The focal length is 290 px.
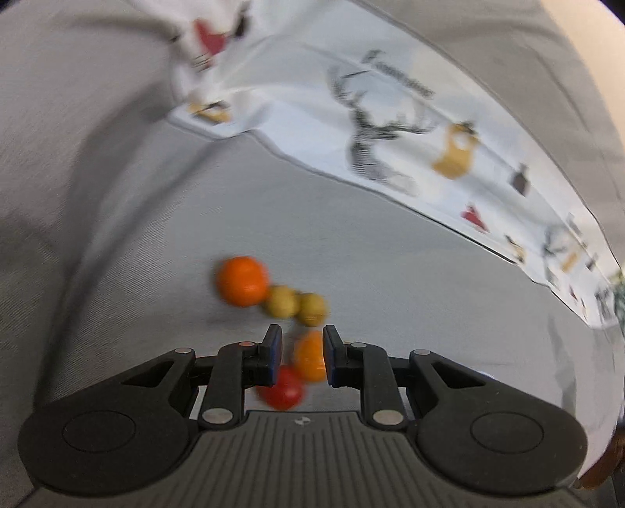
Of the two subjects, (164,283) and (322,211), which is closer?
(164,283)

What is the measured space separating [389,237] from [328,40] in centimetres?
28.6

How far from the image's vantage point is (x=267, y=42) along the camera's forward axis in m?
0.316

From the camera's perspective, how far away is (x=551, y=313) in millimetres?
463

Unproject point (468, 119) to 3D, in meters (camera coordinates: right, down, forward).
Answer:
(0.280, -0.243, 0.397)

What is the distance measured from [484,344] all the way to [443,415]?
1.204 ft

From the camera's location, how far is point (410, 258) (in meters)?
0.344

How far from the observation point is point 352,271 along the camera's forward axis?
29.6 centimetres

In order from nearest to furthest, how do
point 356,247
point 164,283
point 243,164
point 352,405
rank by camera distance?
point 164,283 < point 352,405 < point 243,164 < point 356,247

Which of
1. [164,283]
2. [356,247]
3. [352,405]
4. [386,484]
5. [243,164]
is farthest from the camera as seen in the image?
[356,247]

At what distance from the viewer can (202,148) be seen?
271 millimetres

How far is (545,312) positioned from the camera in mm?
458

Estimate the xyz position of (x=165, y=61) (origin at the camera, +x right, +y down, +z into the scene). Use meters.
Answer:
(-0.115, -0.166, 0.178)

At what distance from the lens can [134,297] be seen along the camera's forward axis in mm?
188

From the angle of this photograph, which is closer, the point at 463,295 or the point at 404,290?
the point at 404,290

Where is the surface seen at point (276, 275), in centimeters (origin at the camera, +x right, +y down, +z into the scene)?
(-2.5, 1.2, 25.5)

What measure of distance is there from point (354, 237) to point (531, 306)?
1.428 feet

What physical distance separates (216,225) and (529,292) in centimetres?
59.4

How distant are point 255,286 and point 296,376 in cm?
7.3

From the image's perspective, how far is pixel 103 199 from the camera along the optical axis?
19.7cm

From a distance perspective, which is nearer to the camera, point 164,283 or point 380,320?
point 164,283

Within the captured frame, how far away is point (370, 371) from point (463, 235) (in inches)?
17.07

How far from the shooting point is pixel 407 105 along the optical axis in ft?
1.288
